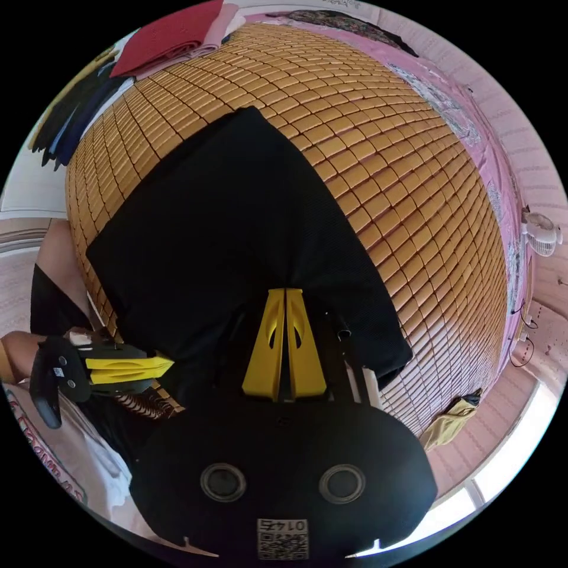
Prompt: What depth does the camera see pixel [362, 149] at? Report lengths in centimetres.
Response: 15.2 centimetres.

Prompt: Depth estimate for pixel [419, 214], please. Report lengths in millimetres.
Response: 171 millimetres.

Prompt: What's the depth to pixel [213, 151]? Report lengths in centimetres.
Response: 13.8 centimetres.

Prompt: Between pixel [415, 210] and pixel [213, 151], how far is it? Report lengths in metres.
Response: 0.266 metres.

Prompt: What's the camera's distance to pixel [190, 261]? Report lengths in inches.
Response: 6.2 inches.

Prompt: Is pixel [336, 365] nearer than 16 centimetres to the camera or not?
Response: Yes.

